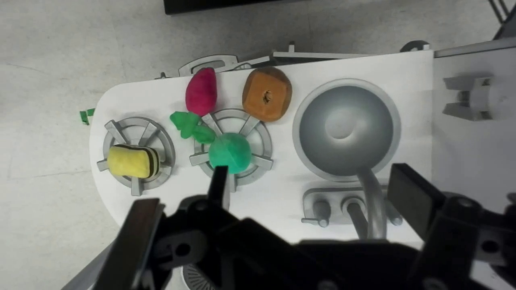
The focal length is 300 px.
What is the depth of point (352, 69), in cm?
45.3
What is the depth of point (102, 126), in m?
0.53
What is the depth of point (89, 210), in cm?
110.2
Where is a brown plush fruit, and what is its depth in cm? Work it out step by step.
Position in the image: (267, 89)
Edges: (258, 119), (276, 68)
Size in pixels = sqrt((276 - 258)^2 + (119 - 68)^2) = 54 px
Physical size: about 8.1 cm
Distance = focal length * physical size / size in pixels = 300 * 8.1 / 54 = 45.0 cm
